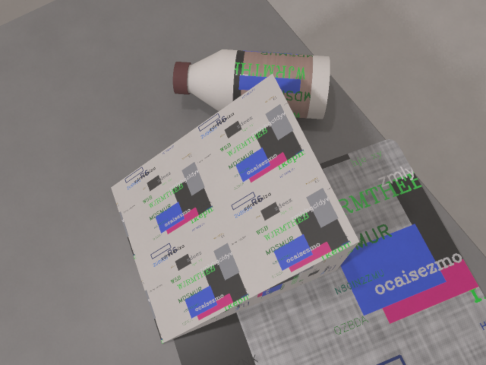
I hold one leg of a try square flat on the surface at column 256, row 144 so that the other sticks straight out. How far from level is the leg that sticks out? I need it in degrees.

60 degrees

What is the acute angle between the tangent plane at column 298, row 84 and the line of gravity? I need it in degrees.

59 degrees

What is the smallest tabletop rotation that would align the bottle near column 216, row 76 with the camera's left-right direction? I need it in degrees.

5 degrees

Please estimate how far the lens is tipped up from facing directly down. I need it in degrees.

22 degrees

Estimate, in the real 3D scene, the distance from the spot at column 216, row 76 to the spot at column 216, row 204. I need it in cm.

12 cm

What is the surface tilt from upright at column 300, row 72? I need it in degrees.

80 degrees

